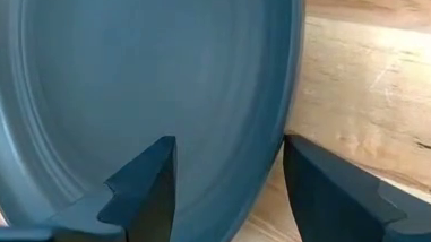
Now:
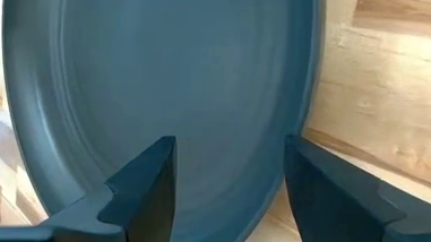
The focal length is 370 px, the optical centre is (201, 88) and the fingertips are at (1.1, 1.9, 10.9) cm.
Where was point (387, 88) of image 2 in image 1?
[330, 75]
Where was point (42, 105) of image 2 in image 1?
[2, 106]
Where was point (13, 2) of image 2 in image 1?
out of view
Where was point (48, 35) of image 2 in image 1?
[7, 33]
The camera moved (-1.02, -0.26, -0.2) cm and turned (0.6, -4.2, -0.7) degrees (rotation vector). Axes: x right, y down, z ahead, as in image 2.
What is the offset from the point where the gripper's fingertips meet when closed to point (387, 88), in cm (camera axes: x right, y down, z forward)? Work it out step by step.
In image 1: (330, 75)
Lens distortion: small
With the camera's turn undone = (330, 75) rotated by (-0.6, 4.2, 0.7) degrees = (361, 80)
Disparity in x = 361 - 387 = -26 px
Pixels from centre = 361 - 201 = 160 px
Depth = (focal length * move right - pixels from centre * move ahead) / disparity = (370 * (-1.02) - 160 * (-0.2)) / (-26) = (-377.4 - (-32)) / (-26) = -345.4 / (-26) = 13.3 cm
Right of the camera = (x - centre x) * depth / focal length = (387 - 201) * 13.3 / 370 = 6.7 cm
Down from the camera = (y - centre y) * depth / focal length = (88 - 88) * 13.3 / 370 = 0.0 cm
From the fingertips = (right, down, depth) - fingertips = (6.7, 0.0, 13.3) - (1.1, 1.9, 10.9) = (5.6, -1.9, 2.4) cm
Between the fingers? no
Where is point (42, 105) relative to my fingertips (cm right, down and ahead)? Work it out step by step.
In image 1: (2, 106)
Lens distortion: small
With the camera's turn undone = (2, 106) rotated by (-0.6, 4.2, 0.7) degrees = (35, 107)
Disparity in x = 35 - 42 = -7 px, too small to triangulate
Estimated depth ≈ 25.8 cm
Right of the camera = (x - centre x) * depth / focal length = (42 - 201) * 25.8 / 370 = -11.1 cm
Down from the camera = (y - centre y) * depth / focal length = (105 - 88) * 25.8 / 370 = 1.2 cm
From the fingertips = (right, down, depth) - fingertips = (-11.1, 1.2, 25.8) - (1.1, 1.9, 10.9) = (-12.2, -0.7, 14.9) cm
Between the fingers? no
